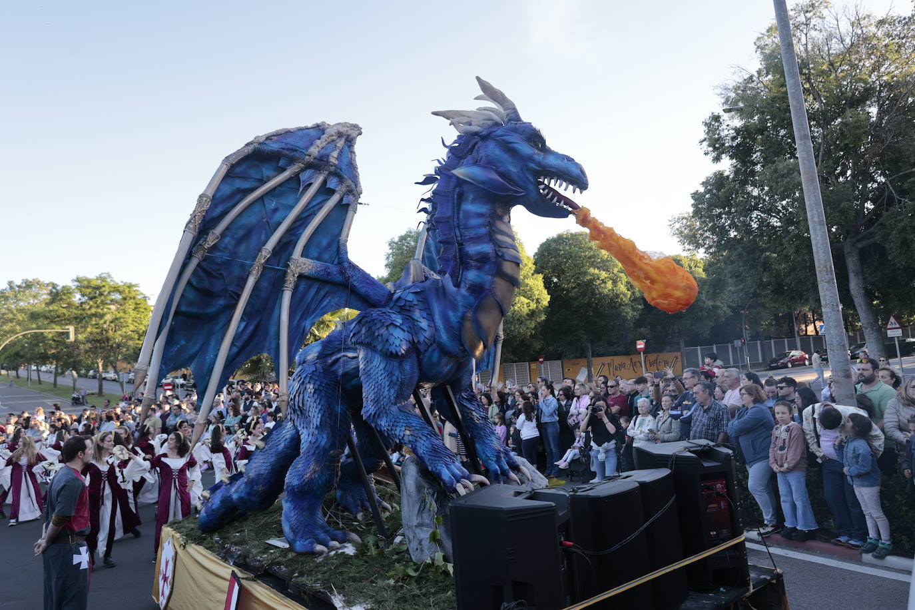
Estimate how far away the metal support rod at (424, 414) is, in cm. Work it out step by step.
Edge pixels: (415, 388), (438, 434)
Physical span ≈ 37.4 cm
Span in pixels = √((438 - 415)² + (434 - 388)²) = 51 px
Focal length ≈ 610 px
Distance from the camera = focal length · physical span / span in pixels = 610 · 37.4 / 51 = 447.3 cm
